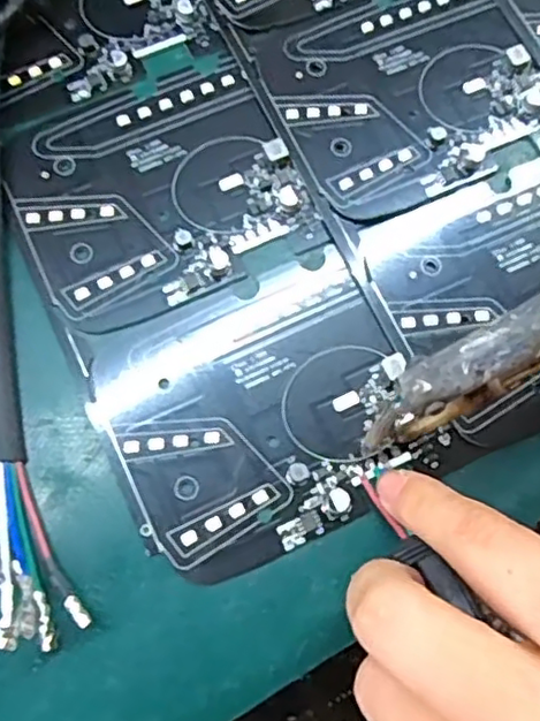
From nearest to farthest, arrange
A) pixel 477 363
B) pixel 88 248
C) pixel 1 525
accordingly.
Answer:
pixel 477 363 < pixel 1 525 < pixel 88 248

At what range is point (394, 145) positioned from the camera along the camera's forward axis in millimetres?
237

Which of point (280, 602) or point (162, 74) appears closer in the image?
point (280, 602)

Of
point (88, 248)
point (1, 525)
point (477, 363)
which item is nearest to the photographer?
point (477, 363)

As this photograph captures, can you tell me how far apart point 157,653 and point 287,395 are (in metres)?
0.079

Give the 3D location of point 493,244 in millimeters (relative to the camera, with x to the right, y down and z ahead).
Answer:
(70, -36, 226)

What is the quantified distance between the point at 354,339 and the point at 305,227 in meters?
0.040

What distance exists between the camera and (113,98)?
24.0 centimetres

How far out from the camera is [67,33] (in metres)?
0.246

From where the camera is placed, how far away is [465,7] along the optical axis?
0.254 m

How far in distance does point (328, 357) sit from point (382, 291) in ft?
0.086

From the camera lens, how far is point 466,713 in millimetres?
140

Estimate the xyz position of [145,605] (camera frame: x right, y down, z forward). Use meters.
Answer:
(-0.034, 0.066, 0.195)

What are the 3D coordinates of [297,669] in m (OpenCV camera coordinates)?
(0.007, 0.083, 0.192)

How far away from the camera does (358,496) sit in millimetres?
203

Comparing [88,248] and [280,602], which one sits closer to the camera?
[280,602]

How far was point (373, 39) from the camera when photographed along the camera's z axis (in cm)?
24.8

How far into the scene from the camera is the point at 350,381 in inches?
8.41

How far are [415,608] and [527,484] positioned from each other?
0.075 meters

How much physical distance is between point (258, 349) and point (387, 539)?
0.217ft

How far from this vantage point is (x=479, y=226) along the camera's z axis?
0.227 metres

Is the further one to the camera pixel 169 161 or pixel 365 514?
pixel 169 161

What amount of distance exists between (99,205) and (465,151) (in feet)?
0.392
